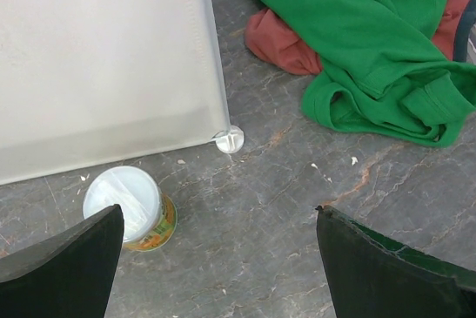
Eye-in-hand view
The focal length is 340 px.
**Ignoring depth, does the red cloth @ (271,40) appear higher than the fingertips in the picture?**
yes

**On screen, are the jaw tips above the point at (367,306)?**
yes

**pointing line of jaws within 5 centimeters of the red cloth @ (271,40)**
no

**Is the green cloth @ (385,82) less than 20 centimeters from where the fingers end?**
no

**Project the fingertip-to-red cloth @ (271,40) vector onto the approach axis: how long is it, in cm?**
31.2 centimeters

